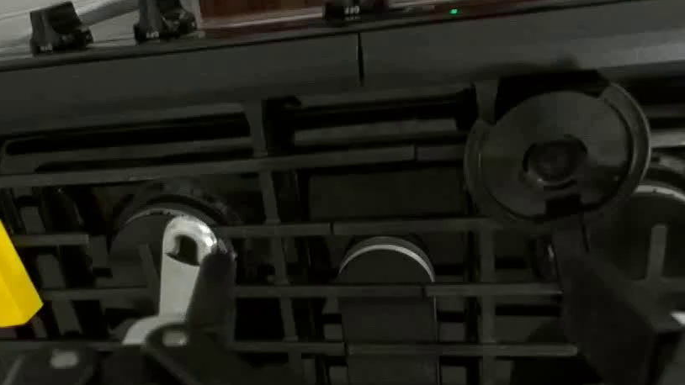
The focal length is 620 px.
[request] Measure the straight-line distance from the gas range at x=121, y=83 to the spot at pixel x=445, y=55.
[reply] 21.1 cm
[request] If I'm looking through this camera, how far away is the spot at pixel x=158, y=18?
[reply] 46.6 cm
[request] What's the depth of the spot at pixel x=158, y=101 in this frame?
[reply] 40.6 cm
[request] Can you tell how far the gas range at x=121, y=83 is from the camera?
[reply] 40.5 cm
[request] Find the distance between the spot at pixel x=267, y=65 and the camera.
[reply] 39.0 cm
[request] What depth does the camera see the spot at pixel x=405, y=208 at?
[reply] 43.6 cm
